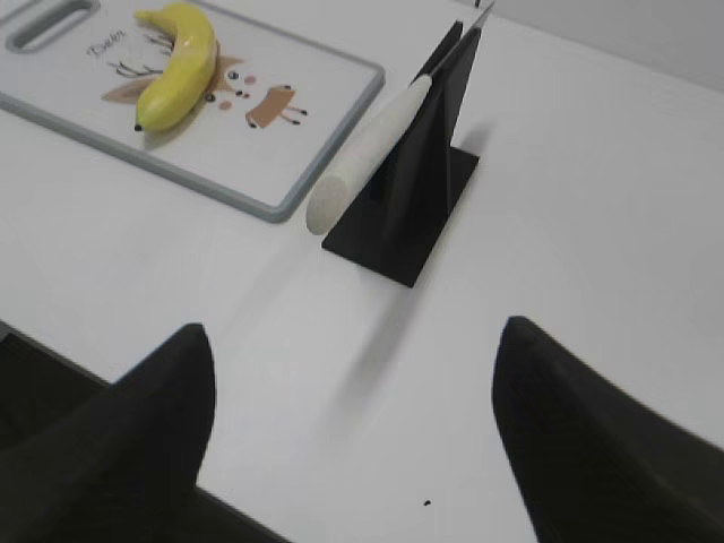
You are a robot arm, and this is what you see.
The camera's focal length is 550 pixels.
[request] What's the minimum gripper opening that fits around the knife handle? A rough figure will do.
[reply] It measures about 2 cm.
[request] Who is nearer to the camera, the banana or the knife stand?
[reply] The closer one is the knife stand.
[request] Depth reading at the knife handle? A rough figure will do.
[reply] The knife handle sits about 28 cm away.
